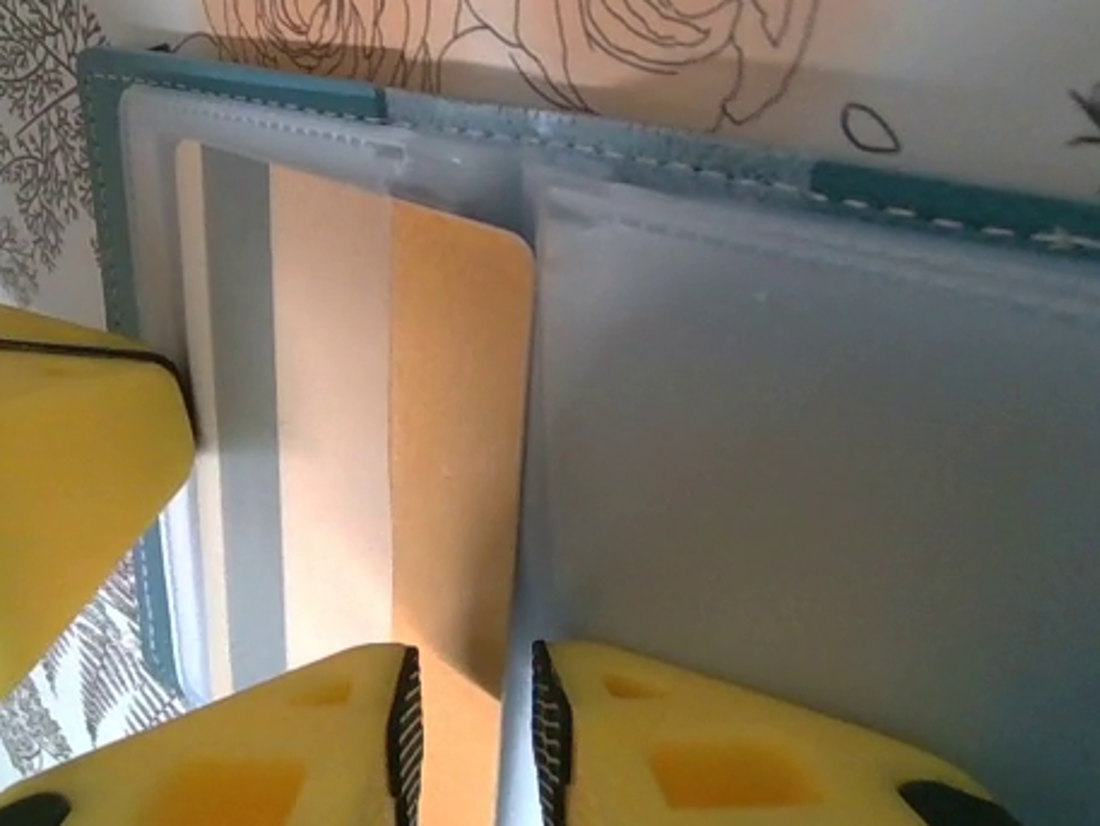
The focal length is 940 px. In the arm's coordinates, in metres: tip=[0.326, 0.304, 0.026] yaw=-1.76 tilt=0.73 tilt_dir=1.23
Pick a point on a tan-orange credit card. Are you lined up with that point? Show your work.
Tan-orange credit card: pixel (338, 400)
Where the gripper would land if lowered vertically: (491, 674)
Error right in the image ≈ -0.022 m
Error up in the image ≈ 0.023 m
Image right, in the arm's axes = (cos(yaw), sin(yaw)) = (cos(-1.76), sin(-1.76)) = (-0.188, -0.982)
Image up, in the arm's axes = (-sin(yaw), cos(yaw)) = (0.982, -0.188)
Move = error right × image right + error up × image up = -0.022 × (-0.188, -0.982) + 0.023 × (0.982, -0.188) = (0.027, 0.017) m
Goal = tip + move = (0.326, 0.304) + (0.027, 0.017) = (0.353, 0.321) m
Length of the move = √(0.027² + 0.017²) = 0.032 m
Lined up (within 0.02 m)? 0.032 ≥ 0.02, so no
